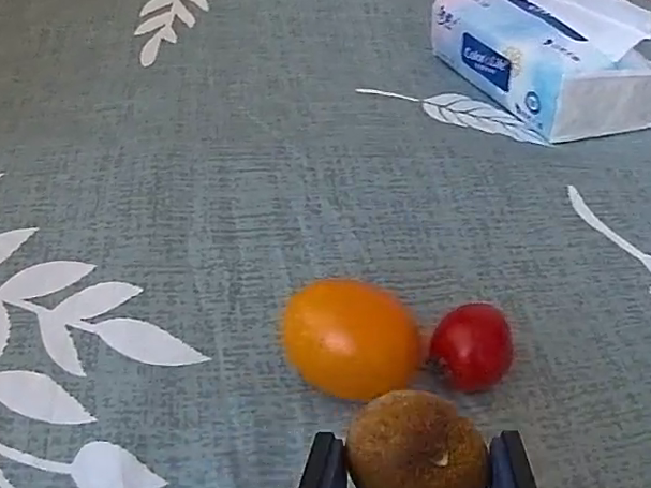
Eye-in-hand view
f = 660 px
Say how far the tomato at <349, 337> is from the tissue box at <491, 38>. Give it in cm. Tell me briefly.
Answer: The 3D distance between the tomato at <349, 337> and the tissue box at <491, 38> comes to 23.9 centimeters.
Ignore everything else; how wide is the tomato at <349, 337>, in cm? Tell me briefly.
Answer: The real width of the tomato at <349, 337> is roughly 4.3 centimeters.
